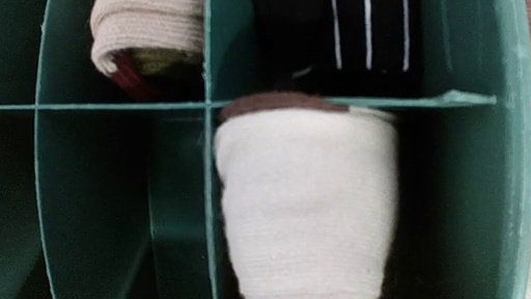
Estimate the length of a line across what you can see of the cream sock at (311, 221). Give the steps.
Physical size ~ 3.5 cm
Endpoints: (225, 221), (394, 221)
Size in pixels = 394 - 225 = 169 px
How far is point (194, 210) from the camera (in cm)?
14.3
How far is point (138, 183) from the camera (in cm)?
13.6
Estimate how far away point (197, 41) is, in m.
0.083
